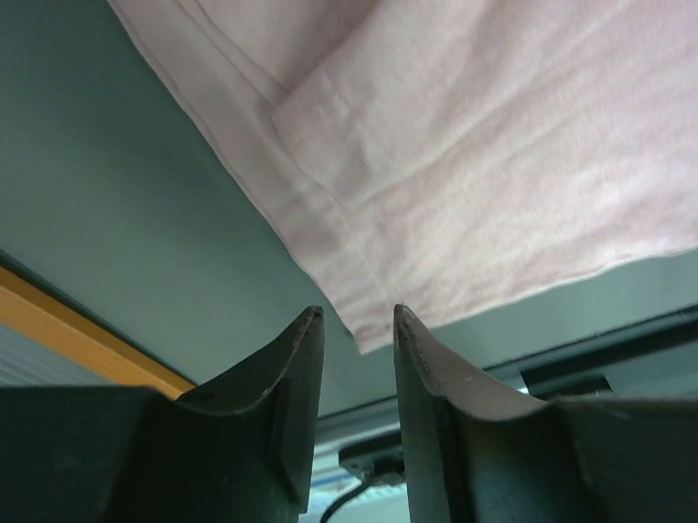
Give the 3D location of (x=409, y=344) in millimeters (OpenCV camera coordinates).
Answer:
(14, 20, 105)

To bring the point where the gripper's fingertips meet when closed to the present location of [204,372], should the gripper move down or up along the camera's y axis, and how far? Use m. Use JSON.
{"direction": "down", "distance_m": 0.044}

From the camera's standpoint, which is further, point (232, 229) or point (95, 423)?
point (232, 229)

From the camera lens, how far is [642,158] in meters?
0.162

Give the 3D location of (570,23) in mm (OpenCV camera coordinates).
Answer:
(63, -69, 122)

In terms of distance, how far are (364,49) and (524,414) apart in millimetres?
101

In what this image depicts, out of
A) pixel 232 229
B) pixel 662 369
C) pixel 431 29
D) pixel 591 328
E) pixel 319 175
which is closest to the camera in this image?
pixel 431 29

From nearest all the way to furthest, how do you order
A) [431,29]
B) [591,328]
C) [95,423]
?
[95,423] → [431,29] → [591,328]

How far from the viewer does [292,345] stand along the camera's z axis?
0.104 meters

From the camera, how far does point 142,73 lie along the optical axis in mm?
129

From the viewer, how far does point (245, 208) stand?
6.56 inches

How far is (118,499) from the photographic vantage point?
0.097 ft

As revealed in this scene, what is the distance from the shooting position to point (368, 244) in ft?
0.595

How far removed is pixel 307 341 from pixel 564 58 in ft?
0.388

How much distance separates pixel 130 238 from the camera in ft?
0.567

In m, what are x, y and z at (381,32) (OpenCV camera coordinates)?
(0.007, -0.058, 0.107)

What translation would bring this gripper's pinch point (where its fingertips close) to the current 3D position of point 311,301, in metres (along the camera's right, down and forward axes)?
(-0.022, 0.000, 0.058)

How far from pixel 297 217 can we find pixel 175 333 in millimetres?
101

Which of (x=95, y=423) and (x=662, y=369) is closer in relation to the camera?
(x=95, y=423)

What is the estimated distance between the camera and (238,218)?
169 mm

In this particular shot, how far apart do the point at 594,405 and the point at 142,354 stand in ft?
0.753

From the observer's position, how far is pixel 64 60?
0.125 m

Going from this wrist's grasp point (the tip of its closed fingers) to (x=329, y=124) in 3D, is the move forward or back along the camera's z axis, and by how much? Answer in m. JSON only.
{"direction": "back", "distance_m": 0.028}

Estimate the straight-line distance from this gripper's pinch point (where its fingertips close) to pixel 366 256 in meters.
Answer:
0.043

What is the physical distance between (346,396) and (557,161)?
188 millimetres

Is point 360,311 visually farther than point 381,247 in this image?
Yes

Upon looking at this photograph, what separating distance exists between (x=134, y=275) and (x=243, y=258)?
5.0 cm
